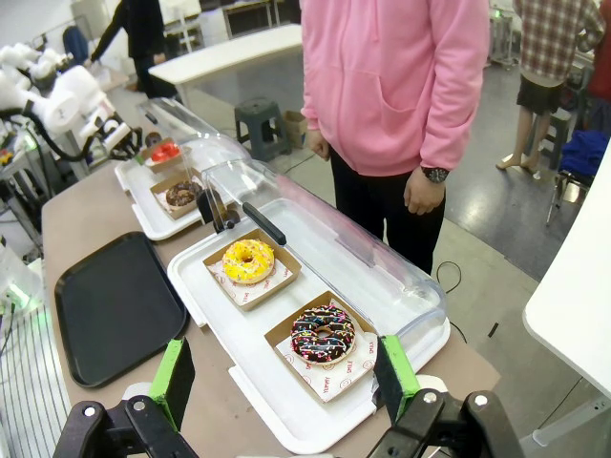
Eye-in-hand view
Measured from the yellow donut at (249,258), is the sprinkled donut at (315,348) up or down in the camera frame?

Down

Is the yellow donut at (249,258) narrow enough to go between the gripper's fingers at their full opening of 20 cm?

Yes

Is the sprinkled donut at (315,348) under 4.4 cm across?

No

